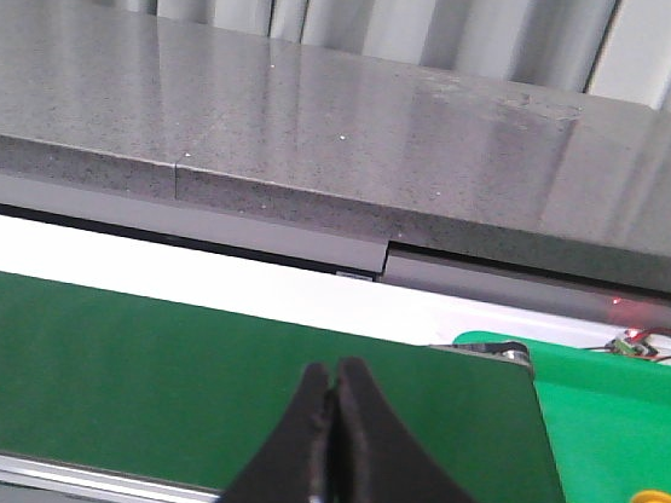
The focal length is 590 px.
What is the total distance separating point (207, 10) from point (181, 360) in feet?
3.015

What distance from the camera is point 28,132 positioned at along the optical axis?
0.585 m

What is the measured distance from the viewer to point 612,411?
51.0cm

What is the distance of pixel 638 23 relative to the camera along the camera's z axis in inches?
41.18

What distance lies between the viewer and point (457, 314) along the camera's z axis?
602 mm

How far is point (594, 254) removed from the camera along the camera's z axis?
22.64 inches

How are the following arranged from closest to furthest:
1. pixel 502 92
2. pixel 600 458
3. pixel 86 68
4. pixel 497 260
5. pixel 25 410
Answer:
1. pixel 25 410
2. pixel 600 458
3. pixel 497 260
4. pixel 86 68
5. pixel 502 92

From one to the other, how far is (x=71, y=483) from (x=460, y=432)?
22.5 cm

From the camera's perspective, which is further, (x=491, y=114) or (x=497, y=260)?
(x=491, y=114)

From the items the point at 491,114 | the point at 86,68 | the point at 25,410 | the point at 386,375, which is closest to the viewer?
the point at 25,410

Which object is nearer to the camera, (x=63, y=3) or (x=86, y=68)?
(x=86, y=68)

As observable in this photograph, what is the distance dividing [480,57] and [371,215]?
675 millimetres

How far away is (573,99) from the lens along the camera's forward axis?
41.55 inches

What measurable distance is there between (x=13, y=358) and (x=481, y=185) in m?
0.475

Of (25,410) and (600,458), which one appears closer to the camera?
(25,410)

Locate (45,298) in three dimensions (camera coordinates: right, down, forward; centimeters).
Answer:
(-20.5, 3.3, 42.1)

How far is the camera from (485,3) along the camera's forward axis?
1.078m

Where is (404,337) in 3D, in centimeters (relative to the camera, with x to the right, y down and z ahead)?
(6.4, 8.1, 55.6)

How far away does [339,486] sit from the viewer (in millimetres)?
94

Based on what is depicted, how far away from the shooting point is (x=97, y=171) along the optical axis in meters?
0.585

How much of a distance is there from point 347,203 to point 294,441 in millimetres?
500

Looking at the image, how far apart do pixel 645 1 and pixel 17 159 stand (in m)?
1.006

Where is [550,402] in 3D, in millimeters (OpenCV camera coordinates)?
(181, 126, 507)
